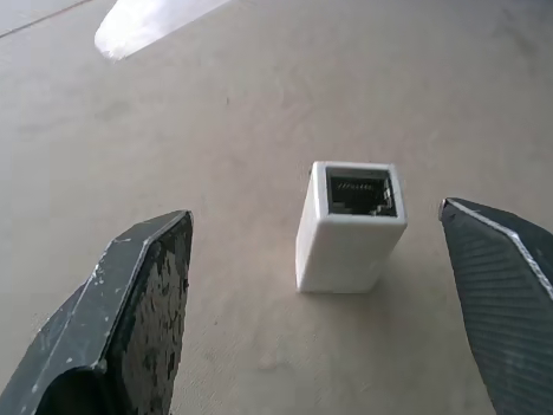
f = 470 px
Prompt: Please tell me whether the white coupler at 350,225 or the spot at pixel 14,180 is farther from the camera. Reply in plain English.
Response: The spot at pixel 14,180 lies farther out.

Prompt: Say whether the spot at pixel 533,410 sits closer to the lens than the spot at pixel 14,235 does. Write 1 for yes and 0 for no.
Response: 1

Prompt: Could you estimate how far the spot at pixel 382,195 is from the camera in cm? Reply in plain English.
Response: Roughly 10.6 centimetres from the viewpoint.

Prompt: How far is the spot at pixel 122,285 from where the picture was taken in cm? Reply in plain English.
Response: Somewhere near 6.8 centimetres.

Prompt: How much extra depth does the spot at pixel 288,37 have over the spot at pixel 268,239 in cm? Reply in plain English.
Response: By about 5.6 centimetres.

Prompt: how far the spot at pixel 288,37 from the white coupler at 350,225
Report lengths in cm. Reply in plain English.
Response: My estimate is 11.8 centimetres.

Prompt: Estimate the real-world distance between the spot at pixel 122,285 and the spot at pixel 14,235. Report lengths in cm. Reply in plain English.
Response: About 7.8 centimetres apart.

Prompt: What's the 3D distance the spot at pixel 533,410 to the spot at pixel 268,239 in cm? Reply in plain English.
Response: Straight line: 8.0 centimetres.

